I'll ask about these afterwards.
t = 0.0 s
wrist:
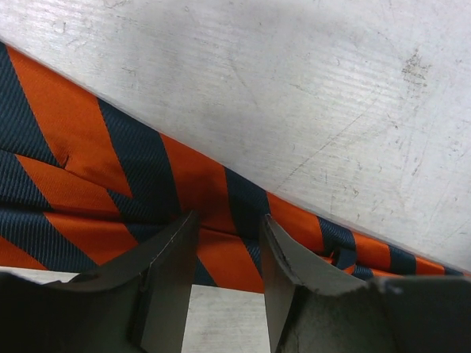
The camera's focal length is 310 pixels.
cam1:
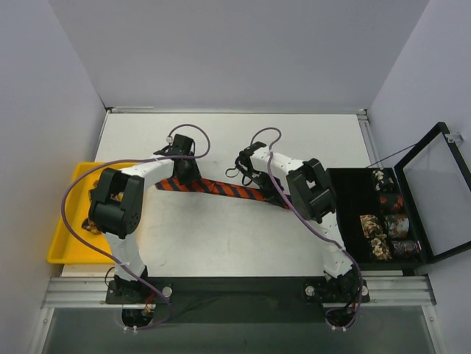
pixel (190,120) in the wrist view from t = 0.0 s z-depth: 13.4 centimetres
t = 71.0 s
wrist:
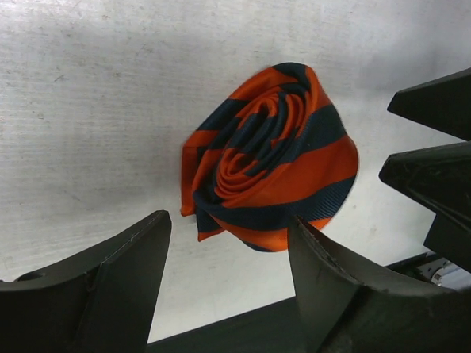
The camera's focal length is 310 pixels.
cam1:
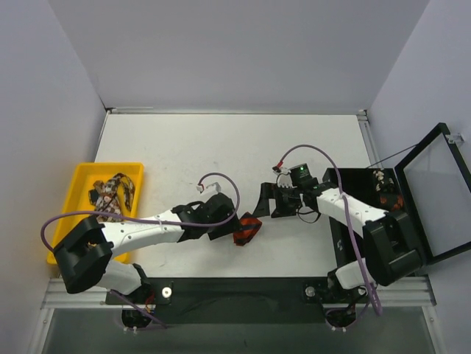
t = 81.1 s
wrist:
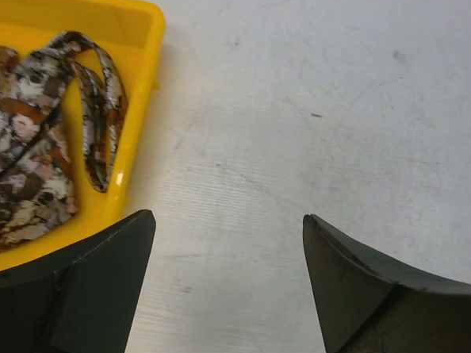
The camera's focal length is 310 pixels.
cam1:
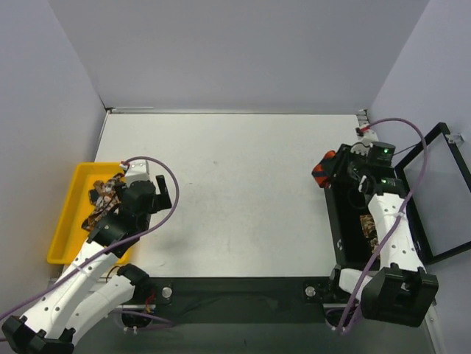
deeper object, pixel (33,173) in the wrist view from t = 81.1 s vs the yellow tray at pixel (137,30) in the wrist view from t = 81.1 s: the yellow tray at pixel (137,30) in the wrist view from t = 81.1 s
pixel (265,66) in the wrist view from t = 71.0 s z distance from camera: 19.2 centimetres
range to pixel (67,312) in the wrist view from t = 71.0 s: 6.2 centimetres
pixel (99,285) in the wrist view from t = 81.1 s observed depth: 9.3 centimetres
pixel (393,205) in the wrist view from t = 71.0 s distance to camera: 32.8 centimetres
